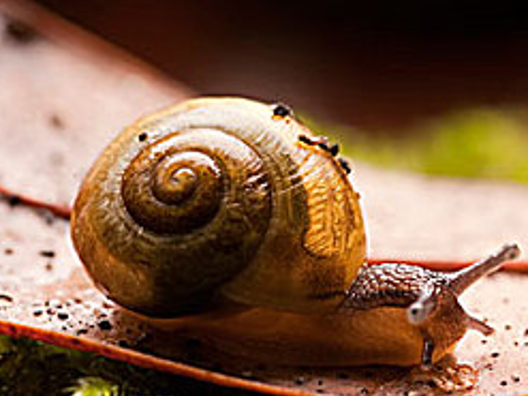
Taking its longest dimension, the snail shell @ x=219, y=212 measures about 1 cm.
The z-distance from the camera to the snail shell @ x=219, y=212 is 6 cm.
